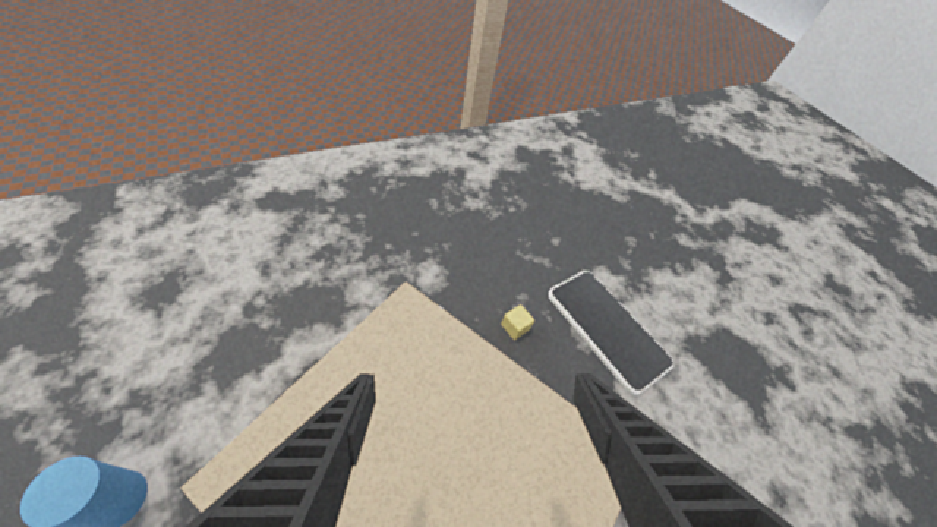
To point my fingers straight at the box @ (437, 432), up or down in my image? down
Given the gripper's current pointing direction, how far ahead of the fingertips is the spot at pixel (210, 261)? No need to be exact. 29 cm
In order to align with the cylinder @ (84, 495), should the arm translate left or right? left
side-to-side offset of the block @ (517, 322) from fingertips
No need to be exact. 6 cm right
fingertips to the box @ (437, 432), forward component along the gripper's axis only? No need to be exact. 10 cm
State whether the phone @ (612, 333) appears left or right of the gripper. right
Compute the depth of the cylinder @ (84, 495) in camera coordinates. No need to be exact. 25 cm
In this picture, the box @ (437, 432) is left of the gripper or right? left
